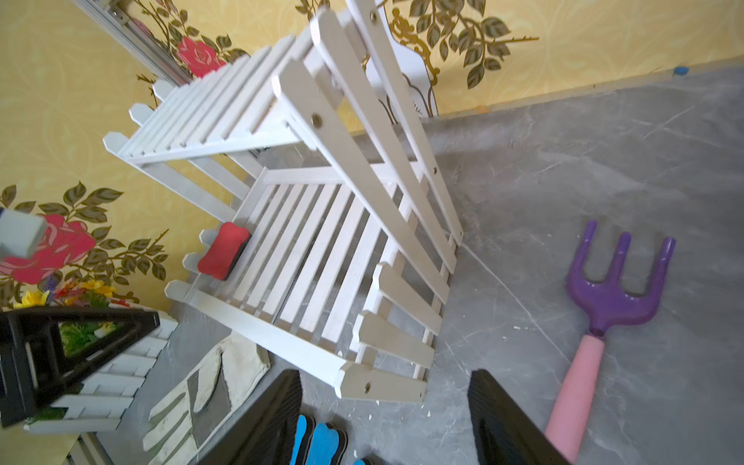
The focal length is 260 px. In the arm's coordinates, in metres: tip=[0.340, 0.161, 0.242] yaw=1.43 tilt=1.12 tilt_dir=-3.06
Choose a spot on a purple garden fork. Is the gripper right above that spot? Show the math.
Purple garden fork: pixel (610, 307)
Going straight down, the gripper lands at: (479, 414)
Error right in the image ≈ 0.144 m
Error up in the image ≈ 0.081 m
Image right, in the arm's axes = (cos(yaw), sin(yaw)) = (cos(1.43), sin(1.43)) = (0.140, 0.990)
Image up, in the arm's axes = (-sin(yaw), cos(yaw)) = (-0.990, 0.140)
Move = error right × image right + error up × image up = 0.144 × (0.140, 0.990) + 0.081 × (-0.990, 0.140) = (-0.060, 0.154) m
Goal = tip + move = (0.340, 0.161) + (-0.060, 0.154) = (0.280, 0.315) m
Length of the move = √((-0.060)² + 0.154²) = 0.165 m
Lined up (within 0.02 m)? 0.165 ≥ 0.02, so no
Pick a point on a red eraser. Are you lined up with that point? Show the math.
Red eraser: pixel (218, 262)
Going straight down, the gripper lands at: (479, 414)
Error right in the image ≈ -0.275 m
Error up in the image ≈ 0.153 m
Image right, in the arm's axes = (cos(yaw), sin(yaw)) = (cos(1.43), sin(1.43)) = (0.140, 0.990)
Image up, in the arm's axes = (-sin(yaw), cos(yaw)) = (-0.990, 0.140)
Move = error right × image right + error up × image up = -0.275 × (0.140, 0.990) + 0.153 × (-0.990, 0.140) = (-0.190, -0.251) m
Goal = tip + move = (0.340, 0.161) + (-0.190, -0.251) = (0.150, -0.090) m
Length of the move = √((-0.190)² + (-0.251)²) = 0.315 m
Lined up (within 0.02 m)? 0.315 ≥ 0.02, so no
